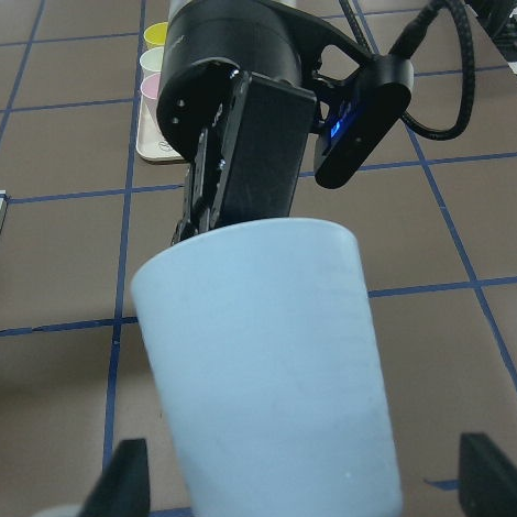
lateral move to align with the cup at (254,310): Left: 14 millimetres
